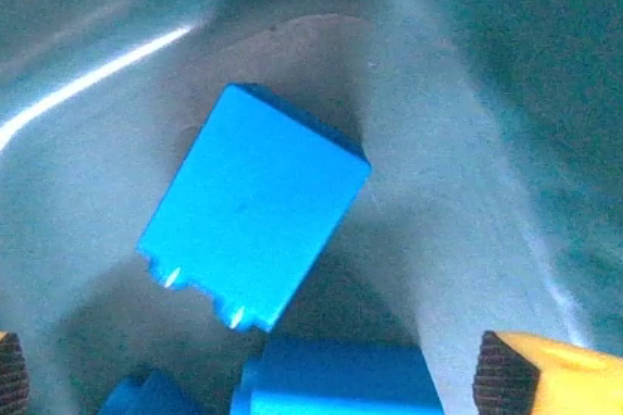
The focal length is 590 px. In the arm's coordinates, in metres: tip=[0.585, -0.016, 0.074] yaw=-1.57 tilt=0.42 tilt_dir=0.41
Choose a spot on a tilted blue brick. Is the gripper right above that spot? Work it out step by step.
Tilted blue brick: pixel (256, 206)
Spot straight below the gripper: (271, 312)
Gap right in the picture ≈ -0.003 m
Gap up in the picture ≈ 0.021 m
Picture right, in the arm's axes = (cos(yaw), sin(yaw)) = (cos(-1.57), sin(-1.57)) = (0.001, -1.000)
Picture up, in the arm's axes = (-sin(yaw), cos(yaw)) = (1.000, 0.001)
Move = gap right · picture right + gap up · picture up = -0.003 · (0.001, -1.000) + 0.021 · (1.000, 0.001) = (0.021, 0.003) m
New position = tip + move = (0.585, -0.016) + (0.021, 0.003) = (0.606, -0.013) m
Distance to move = √(0.021² + 0.003²) = 0.021 m
Lined up (within 0.02 m)? 0.021 ≥ 0.02, so no
